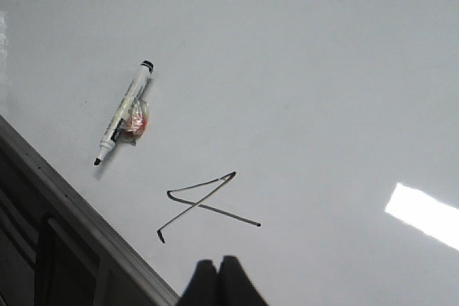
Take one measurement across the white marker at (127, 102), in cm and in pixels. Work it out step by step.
Real span ≈ 13.8 cm
Edges: (96, 164), (149, 62)
Apparent span = sqrt((149 - 96)^2 + (164 - 62)^2) = 115 px
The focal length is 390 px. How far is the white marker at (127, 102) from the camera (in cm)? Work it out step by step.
Distance from the camera = focal length * real span / apparent span = 390 * 13.8 / 115 = 46.8 cm
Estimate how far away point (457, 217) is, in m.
0.31
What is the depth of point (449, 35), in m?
0.38
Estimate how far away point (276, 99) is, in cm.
40.4
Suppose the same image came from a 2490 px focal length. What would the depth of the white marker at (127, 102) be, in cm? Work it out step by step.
Distance from the camera = focal length * real span / apparent span = 2490 * 13.8 / 115 = 298.8 cm
